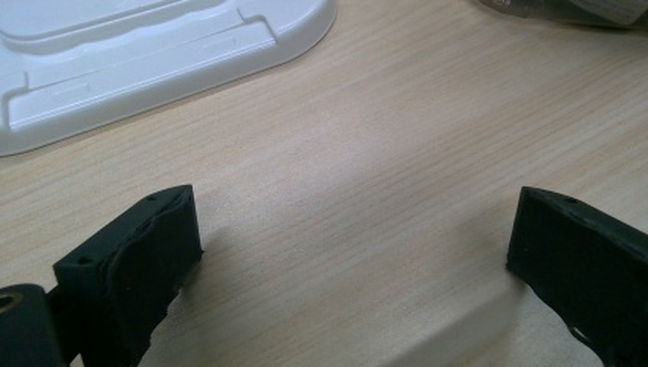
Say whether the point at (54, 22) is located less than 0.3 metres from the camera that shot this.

yes

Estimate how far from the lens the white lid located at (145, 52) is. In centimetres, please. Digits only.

12.5

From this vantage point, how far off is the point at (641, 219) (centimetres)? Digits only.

10.4

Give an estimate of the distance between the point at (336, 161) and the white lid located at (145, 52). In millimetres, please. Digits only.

84

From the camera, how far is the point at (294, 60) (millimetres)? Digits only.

134

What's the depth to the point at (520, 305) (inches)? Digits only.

3.7

